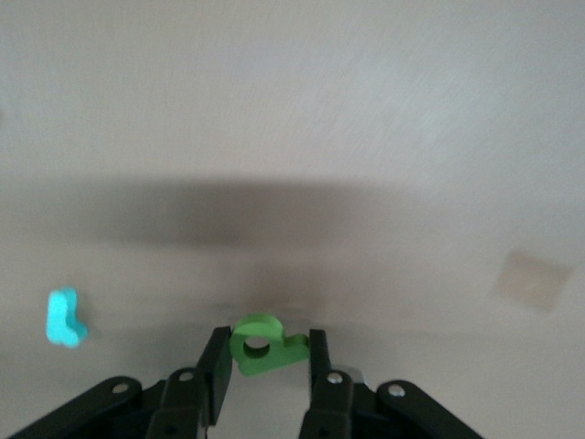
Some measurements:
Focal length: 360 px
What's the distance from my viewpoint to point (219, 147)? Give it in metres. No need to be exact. 0.16 m from the camera.
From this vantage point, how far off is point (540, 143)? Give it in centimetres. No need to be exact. 15 cm.
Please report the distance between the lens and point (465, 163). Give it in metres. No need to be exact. Point (465, 163) sits about 0.15 m away.
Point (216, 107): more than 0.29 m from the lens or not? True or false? false
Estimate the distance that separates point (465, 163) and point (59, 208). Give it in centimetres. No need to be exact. ~19 cm
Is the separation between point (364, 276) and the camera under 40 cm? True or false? true
